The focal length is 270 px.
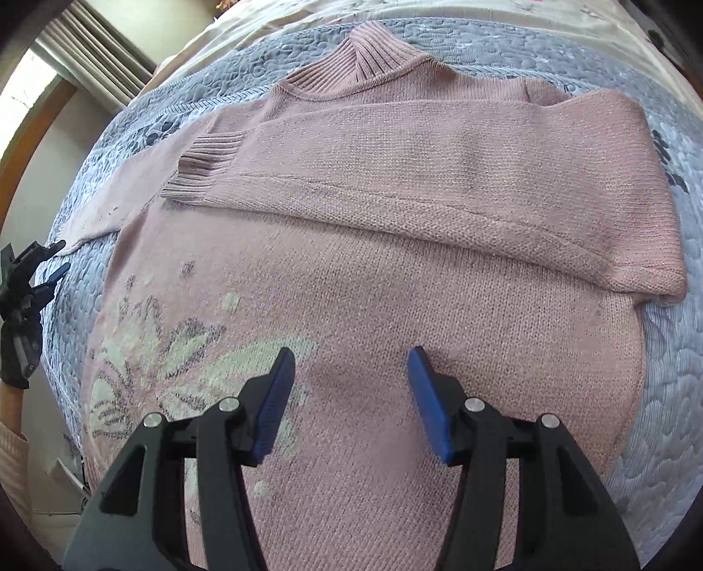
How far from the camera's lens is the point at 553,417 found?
2.44 inches

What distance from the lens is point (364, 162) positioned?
16.6 cm

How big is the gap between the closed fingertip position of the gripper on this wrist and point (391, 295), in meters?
0.038

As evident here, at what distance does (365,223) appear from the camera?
0.146 m

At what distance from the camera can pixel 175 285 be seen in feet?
0.570

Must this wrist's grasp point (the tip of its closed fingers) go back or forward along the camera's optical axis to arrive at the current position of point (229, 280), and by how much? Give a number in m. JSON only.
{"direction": "forward", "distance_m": 0.033}

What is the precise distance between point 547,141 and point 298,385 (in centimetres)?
21.4

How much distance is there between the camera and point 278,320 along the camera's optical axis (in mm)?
144

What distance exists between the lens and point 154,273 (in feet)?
0.606

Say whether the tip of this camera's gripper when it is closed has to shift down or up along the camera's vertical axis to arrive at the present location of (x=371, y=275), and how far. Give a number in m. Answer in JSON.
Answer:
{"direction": "up", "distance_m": 0.043}

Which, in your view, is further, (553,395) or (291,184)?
(291,184)

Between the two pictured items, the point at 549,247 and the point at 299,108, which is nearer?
the point at 549,247

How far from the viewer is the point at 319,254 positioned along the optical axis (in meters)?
0.150

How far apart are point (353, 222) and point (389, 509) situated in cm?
15.2

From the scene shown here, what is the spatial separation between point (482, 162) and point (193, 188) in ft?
0.797

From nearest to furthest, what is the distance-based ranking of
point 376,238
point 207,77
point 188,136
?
point 376,238 → point 188,136 → point 207,77

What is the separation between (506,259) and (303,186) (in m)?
0.133

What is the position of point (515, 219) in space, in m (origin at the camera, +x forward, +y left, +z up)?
(0.117, -0.084, 0.035)

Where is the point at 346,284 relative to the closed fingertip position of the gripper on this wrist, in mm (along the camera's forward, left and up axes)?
(11, 4, 38)

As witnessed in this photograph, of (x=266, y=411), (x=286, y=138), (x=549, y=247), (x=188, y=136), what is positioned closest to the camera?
(x=266, y=411)

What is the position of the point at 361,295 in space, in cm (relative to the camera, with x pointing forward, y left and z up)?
(13.6, -0.4, -0.4)

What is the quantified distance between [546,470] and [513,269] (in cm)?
9.5

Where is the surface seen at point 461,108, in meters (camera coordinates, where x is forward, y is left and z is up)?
(0.154, -0.080, 0.132)

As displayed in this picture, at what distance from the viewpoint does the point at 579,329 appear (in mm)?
92

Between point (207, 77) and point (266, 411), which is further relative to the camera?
point (207, 77)

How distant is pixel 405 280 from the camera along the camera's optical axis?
5.19 inches

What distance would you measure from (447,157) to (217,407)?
0.172 metres
